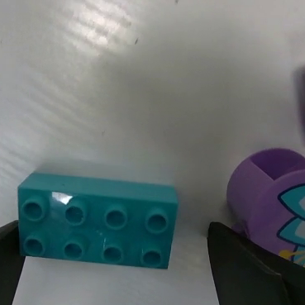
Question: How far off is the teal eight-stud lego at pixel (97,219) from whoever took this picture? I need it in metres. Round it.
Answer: ~0.13 m

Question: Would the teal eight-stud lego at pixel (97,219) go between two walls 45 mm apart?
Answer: yes

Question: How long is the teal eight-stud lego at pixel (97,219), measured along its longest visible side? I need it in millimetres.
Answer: ~60 mm

